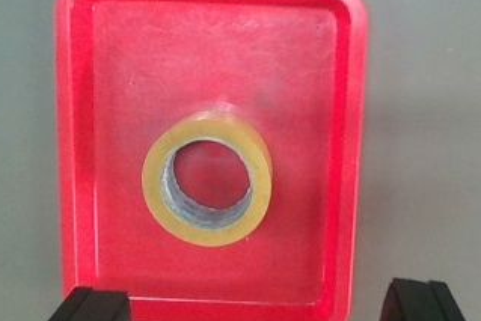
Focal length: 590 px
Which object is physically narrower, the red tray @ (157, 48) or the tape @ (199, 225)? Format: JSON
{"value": "tape"}

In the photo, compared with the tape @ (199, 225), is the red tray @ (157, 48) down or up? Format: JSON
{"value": "up"}

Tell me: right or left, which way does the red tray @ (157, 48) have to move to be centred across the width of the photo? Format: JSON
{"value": "right"}

